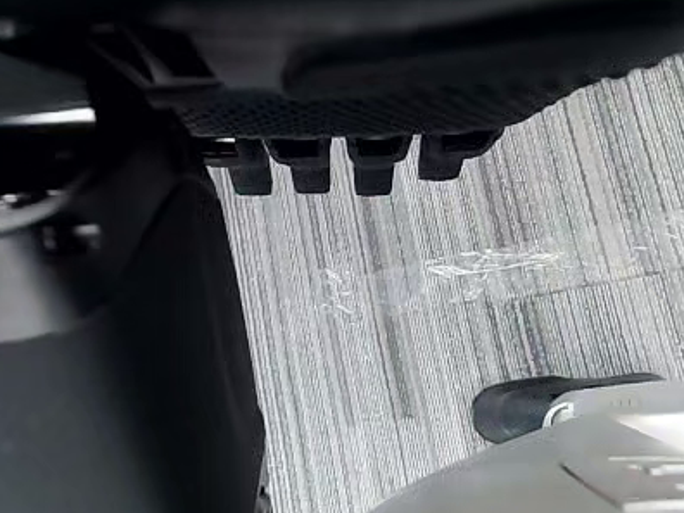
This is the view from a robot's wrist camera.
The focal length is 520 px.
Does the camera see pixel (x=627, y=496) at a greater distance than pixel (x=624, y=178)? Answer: No.
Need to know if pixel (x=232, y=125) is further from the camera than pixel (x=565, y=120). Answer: No.
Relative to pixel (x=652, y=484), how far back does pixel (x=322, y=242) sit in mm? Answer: 556
